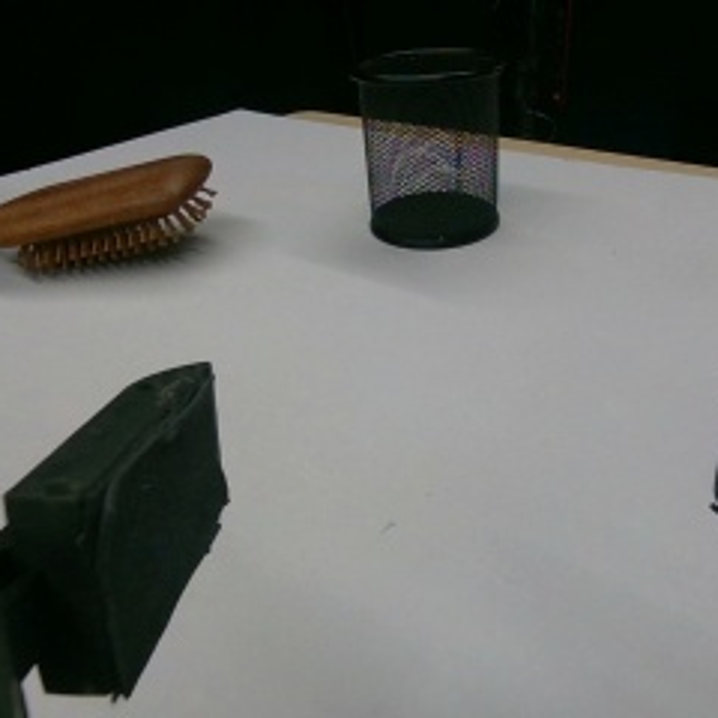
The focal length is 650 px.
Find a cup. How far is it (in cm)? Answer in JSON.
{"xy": [429, 88], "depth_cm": 33.7}
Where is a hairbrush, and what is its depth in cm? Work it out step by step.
Position in the image: (115, 216)
Endpoints: (20, 198), (37, 271)
Size in the image = √((37 - 20)² + (271 - 198)²) = 75 px
Real size ≈ 4.3 cm
Depth = focal length × real size / size in the image = 650 × 4.3 / 75 = 37.3 cm
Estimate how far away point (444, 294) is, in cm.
34.2
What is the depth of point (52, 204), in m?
0.372
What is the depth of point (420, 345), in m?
0.303
